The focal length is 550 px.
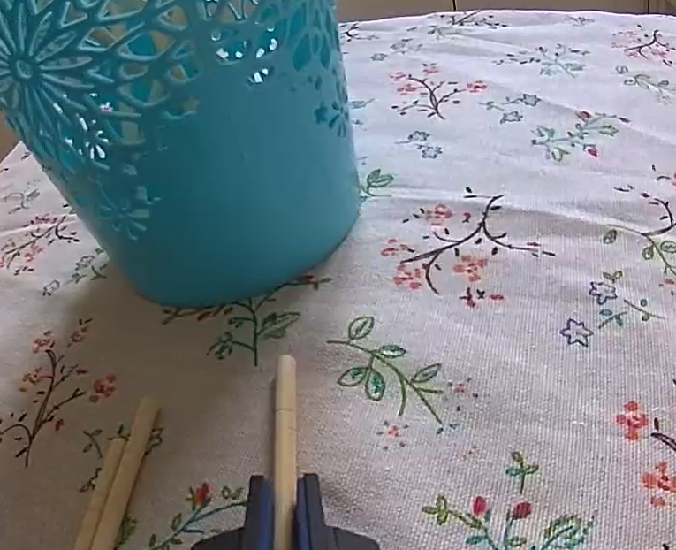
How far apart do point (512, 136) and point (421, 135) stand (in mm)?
39

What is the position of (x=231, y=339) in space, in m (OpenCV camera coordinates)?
(-0.034, 0.020, 0.169)

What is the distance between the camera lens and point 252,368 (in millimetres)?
158

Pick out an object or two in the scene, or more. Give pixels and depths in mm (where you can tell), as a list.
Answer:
- desk (596, 318): 145 mm
- chopstick (282, 477)
- basket (146, 62): 117 mm
- counter (596, 263): 161 mm

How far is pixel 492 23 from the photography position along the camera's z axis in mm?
318

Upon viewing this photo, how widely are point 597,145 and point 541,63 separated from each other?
3.43 inches

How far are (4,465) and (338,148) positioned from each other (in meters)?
0.152

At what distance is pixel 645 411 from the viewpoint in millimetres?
121

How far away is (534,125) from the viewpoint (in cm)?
22.5

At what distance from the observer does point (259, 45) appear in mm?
129

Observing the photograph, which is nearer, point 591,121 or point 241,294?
point 241,294

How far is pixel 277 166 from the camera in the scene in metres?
0.155

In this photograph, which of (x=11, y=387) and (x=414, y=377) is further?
(x=11, y=387)

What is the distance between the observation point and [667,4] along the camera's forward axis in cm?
71.5

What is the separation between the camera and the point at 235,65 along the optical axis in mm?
129

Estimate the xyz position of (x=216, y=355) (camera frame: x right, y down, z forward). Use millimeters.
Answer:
(-38, 25, 165)

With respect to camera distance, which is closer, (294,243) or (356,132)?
(294,243)

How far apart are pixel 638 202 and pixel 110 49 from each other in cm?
17.6
